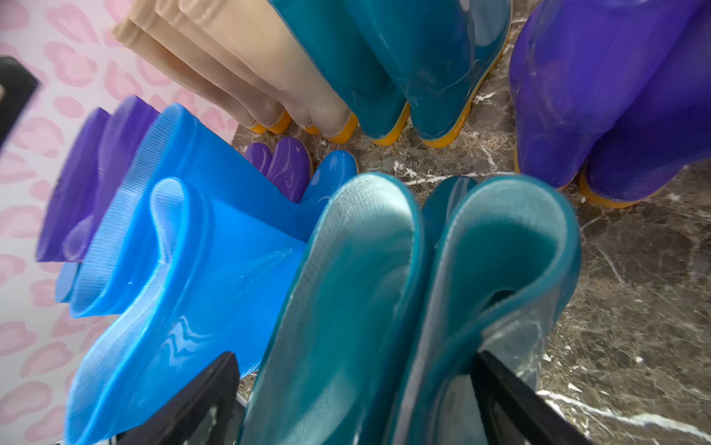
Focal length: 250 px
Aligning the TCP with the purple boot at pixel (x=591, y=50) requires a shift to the right.
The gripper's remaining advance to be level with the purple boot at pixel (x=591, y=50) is 6.6 centimeters.
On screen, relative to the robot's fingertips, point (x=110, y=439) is lower.
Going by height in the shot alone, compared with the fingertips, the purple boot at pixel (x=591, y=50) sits higher.
